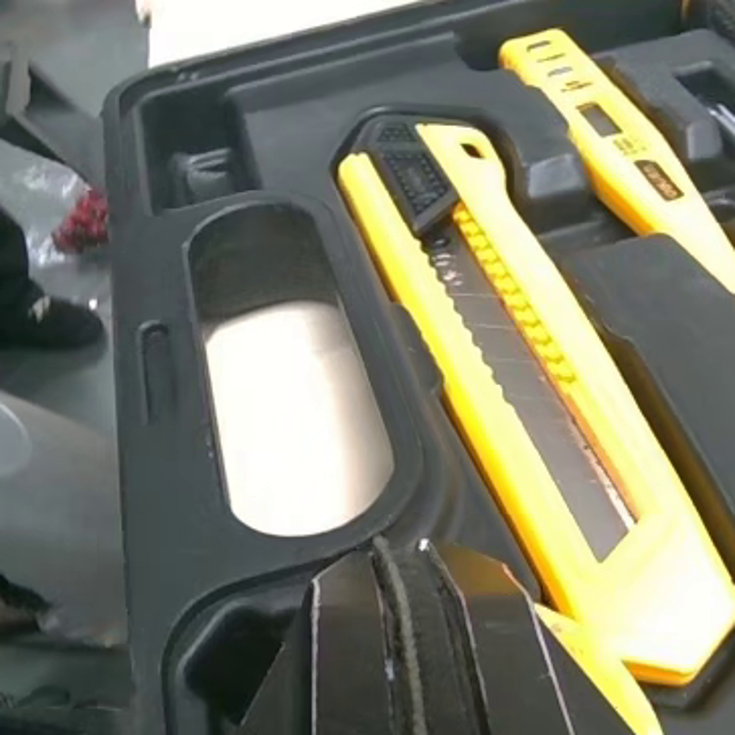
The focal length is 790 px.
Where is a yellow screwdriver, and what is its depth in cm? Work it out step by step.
Pixel: (642, 183)
Edges: (602, 198), (671, 148)
Size in pixels = sqrt((671 - 602)**2 + (198 - 148)**2) = 85 px
Actual size ~ 1.7 cm
Depth = focal length * actual size / size in pixels = 790 * 1.7 / 85 = 15.8 cm
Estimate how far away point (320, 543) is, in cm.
11.0
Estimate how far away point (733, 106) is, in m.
0.170
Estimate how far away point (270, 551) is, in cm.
11.0
